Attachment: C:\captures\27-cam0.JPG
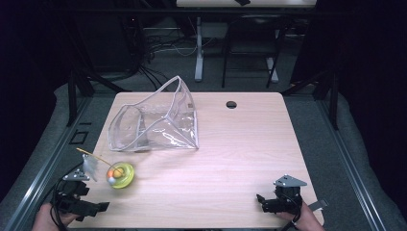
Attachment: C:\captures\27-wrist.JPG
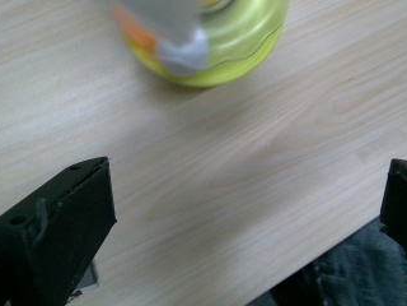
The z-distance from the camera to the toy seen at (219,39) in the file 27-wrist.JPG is 12.4 cm.
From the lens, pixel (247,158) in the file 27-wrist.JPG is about 16.9 cm away.
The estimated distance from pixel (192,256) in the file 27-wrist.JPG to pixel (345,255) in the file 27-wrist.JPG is 9.4 cm.
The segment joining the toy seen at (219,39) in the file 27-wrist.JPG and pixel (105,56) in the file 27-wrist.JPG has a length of 8.3 cm.
